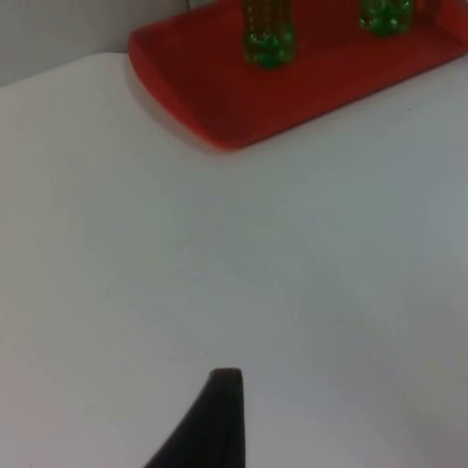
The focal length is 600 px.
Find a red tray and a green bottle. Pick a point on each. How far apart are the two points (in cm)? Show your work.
Red tray: pixel (186, 58), depth ≈ 71.2 cm
Green bottle: pixel (383, 17), depth ≈ 69.4 cm
Gap across the image ≈ 23.3 cm
Depth gap = 71.2 − 69.4 = 1.8 cm
Straight-line distance = √(gap across the image² + depth gap²) = √(23.3² + 1.8²) = 23.4 cm
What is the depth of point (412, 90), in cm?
65.3
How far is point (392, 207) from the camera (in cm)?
54.4
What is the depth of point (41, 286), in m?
0.512
